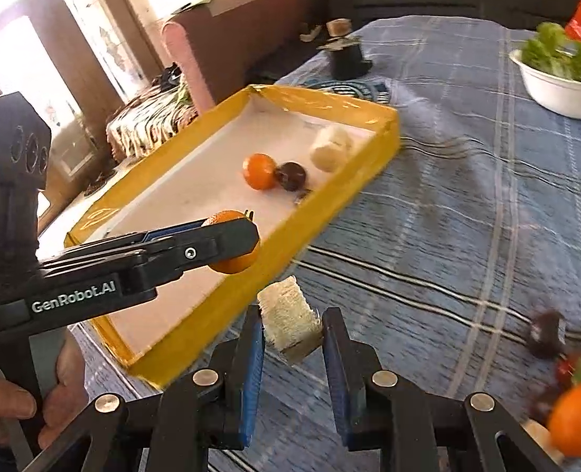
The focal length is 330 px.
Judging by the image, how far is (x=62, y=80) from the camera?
2.132m

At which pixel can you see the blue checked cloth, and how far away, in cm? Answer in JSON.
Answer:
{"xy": [479, 237], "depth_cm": 21.1}

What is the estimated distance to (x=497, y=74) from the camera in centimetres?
34.6

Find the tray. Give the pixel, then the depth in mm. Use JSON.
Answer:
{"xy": [337, 195], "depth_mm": 255}

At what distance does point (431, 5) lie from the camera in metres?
1.105

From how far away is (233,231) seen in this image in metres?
0.160

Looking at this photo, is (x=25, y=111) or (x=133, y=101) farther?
(x=133, y=101)

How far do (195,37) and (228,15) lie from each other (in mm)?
202

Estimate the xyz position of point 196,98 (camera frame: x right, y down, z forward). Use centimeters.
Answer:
(-44.2, -64.5, 139.1)

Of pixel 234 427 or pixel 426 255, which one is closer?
pixel 234 427

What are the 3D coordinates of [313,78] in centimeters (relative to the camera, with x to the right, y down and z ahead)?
(3.6, -24.8, 46.9)

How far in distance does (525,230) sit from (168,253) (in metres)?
0.231

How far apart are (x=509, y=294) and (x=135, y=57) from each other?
3494mm

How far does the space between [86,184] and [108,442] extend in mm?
3218

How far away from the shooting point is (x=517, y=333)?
157 mm

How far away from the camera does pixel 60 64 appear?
205.4 cm

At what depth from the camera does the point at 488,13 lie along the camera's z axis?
948mm

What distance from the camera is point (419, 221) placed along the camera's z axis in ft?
0.790

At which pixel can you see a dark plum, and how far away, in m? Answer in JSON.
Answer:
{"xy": [545, 332], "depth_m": 0.135}

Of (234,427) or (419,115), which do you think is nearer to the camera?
(234,427)

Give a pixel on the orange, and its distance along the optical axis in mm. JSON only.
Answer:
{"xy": [236, 263], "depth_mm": 168}

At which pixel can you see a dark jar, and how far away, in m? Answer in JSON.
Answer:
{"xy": [347, 52], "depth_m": 0.424}
